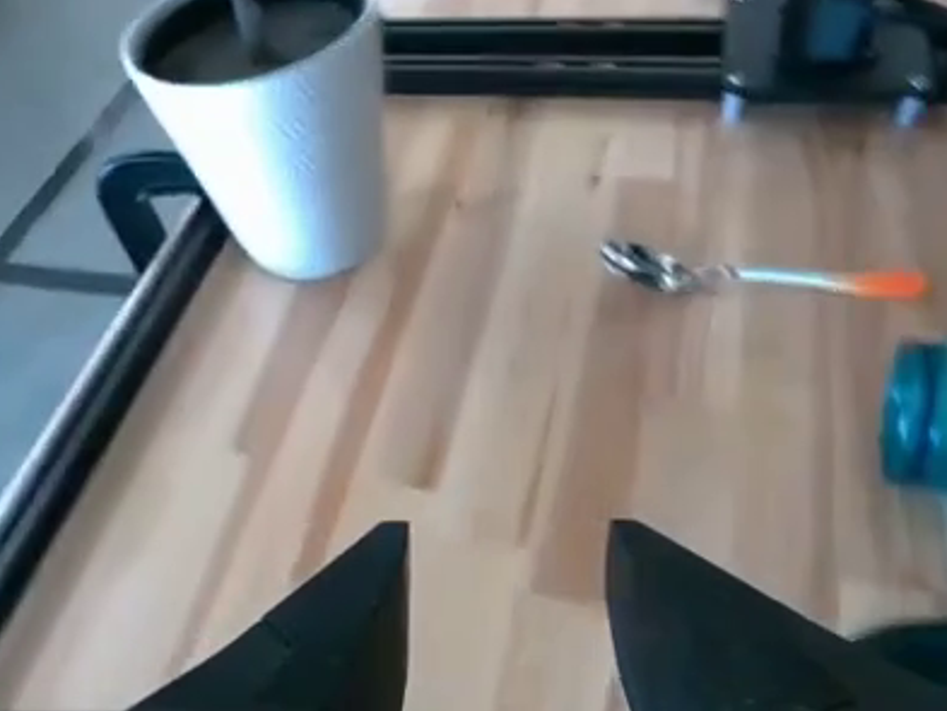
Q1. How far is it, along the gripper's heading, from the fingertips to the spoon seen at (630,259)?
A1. 34 cm

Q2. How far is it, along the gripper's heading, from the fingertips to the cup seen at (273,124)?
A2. 31 cm

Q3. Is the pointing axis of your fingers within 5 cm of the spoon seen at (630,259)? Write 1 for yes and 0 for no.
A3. 0

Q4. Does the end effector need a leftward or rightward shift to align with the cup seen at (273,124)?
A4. left

